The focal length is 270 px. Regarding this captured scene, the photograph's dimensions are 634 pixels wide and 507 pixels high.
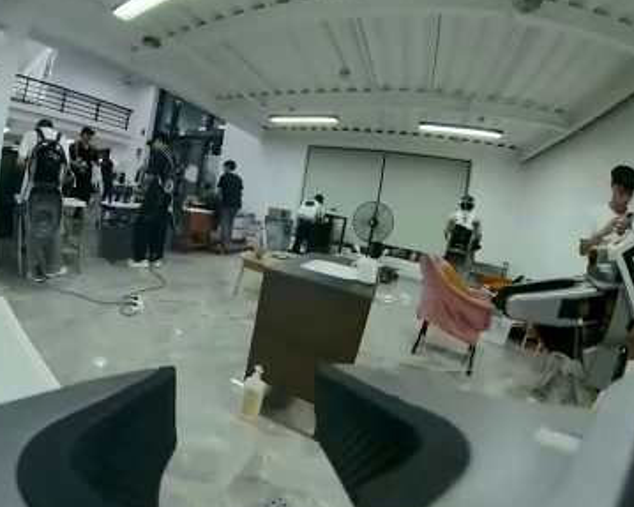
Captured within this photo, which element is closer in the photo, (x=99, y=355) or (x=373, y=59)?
(x=99, y=355)

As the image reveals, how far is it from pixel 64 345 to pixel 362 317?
1.721m

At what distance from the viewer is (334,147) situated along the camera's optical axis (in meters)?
5.158

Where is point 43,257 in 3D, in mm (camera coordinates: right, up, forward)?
(-2514, -68, 1672)

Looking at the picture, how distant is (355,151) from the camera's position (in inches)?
200.99

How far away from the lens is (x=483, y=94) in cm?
308.6

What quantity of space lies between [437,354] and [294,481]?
1.900 meters

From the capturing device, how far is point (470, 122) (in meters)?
4.018

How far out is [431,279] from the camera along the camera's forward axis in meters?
2.313

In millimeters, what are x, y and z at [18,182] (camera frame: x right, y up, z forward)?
(-3079, 738, 1647)

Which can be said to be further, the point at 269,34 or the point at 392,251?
the point at 392,251

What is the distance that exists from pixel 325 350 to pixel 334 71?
341.7cm

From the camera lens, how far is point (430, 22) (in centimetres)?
194.5

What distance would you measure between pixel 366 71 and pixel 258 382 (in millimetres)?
3571

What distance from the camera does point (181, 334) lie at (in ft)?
5.724

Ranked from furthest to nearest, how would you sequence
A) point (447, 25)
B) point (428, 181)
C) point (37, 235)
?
point (428, 181) → point (447, 25) → point (37, 235)

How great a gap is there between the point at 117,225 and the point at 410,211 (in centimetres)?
505.3

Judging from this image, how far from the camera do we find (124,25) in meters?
1.864

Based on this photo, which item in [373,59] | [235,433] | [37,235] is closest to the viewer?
[235,433]

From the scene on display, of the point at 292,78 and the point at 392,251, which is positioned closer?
the point at 292,78

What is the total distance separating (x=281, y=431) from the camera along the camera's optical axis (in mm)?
1154

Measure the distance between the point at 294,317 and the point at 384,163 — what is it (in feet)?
15.246

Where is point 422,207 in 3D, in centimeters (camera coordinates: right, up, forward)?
(205.2, 85.8, 511.5)
